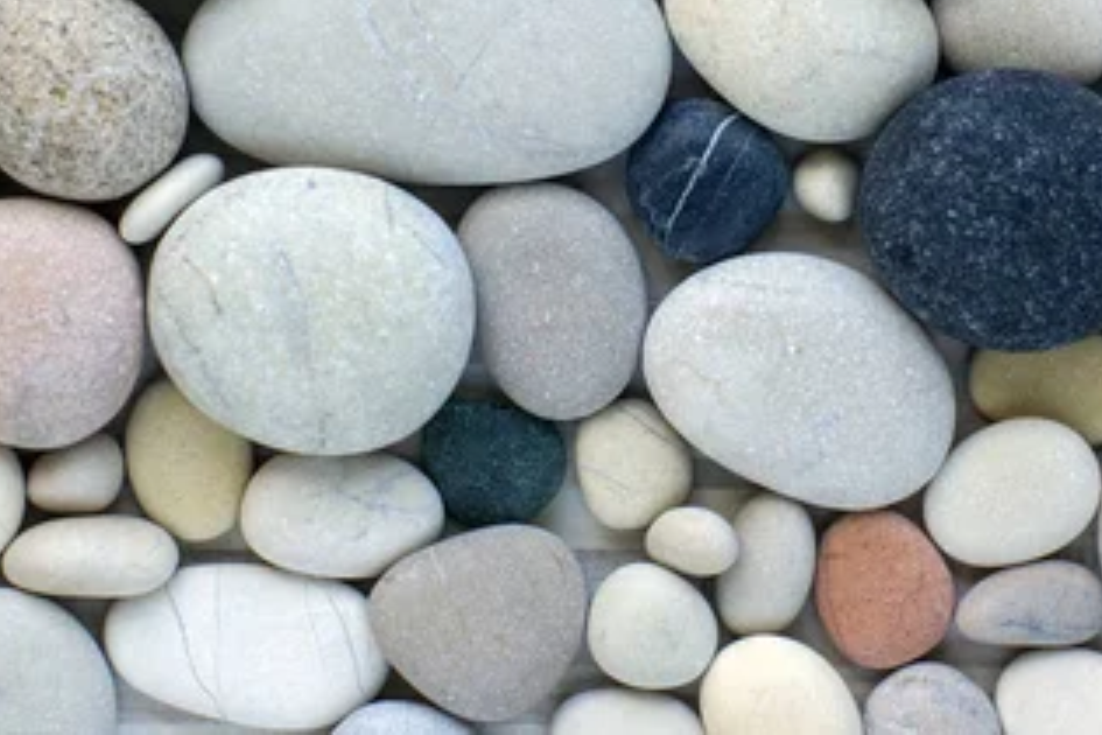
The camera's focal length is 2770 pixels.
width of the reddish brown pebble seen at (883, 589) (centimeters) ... 2
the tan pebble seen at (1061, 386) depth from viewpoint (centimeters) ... 42
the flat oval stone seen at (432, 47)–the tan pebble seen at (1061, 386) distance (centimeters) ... 11
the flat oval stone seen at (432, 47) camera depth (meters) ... 0.41
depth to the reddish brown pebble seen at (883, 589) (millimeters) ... 418
